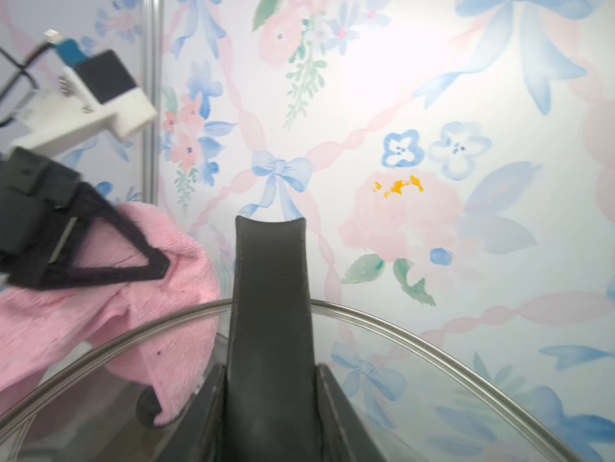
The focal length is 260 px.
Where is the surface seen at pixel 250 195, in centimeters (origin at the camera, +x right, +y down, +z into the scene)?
(-14.0, -8.0, 60.4)

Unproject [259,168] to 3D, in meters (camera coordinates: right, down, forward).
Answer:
(-0.115, -0.133, 0.580)

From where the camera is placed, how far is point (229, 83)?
1.882ft

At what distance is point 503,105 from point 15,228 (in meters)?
0.517

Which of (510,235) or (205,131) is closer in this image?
(510,235)

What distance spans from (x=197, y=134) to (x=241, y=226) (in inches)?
25.28

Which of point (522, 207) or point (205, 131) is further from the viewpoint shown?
point (205, 131)

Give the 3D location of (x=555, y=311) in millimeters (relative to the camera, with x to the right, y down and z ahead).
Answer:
(340, 104, 406)

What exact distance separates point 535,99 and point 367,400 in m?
0.551

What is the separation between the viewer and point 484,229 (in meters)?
0.424

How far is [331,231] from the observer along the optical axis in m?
0.532

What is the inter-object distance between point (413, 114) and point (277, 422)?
460 mm

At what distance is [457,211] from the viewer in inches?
17.12

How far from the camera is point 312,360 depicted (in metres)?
0.081

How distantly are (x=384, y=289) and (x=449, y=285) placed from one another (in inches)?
4.12

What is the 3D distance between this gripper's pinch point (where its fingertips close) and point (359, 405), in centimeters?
57.3

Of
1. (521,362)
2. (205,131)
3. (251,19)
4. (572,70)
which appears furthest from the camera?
(205,131)

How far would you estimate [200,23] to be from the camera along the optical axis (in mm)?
577

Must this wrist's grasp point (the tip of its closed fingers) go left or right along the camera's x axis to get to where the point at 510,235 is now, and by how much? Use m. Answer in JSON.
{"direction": "right", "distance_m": 0.299}

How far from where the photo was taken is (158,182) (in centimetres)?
71.9

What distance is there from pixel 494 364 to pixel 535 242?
0.190 m

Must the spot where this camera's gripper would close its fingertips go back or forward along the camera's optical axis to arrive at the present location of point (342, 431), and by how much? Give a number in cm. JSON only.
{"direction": "back", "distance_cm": 3.1}

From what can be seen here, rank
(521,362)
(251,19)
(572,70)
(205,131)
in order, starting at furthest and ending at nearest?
(205,131)
(251,19)
(521,362)
(572,70)

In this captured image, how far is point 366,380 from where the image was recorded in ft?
1.816

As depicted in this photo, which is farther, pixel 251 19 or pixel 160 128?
pixel 160 128

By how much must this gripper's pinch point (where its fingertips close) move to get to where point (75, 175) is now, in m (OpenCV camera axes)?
(-0.114, -0.079, 0.031)

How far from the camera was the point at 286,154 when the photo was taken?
54.5cm
